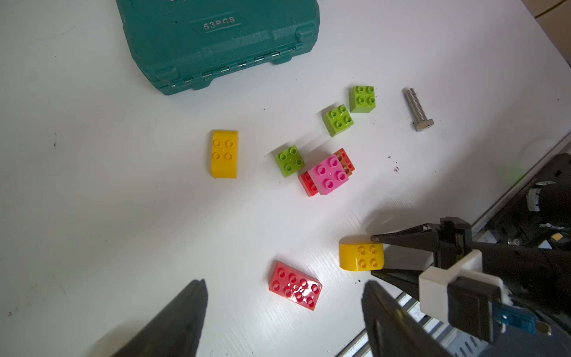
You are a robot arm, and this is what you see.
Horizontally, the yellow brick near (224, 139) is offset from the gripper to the left.
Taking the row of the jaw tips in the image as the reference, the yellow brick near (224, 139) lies above it.
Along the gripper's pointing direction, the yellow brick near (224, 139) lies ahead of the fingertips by 19.6 cm.
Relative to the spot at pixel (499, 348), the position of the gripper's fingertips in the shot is higher.
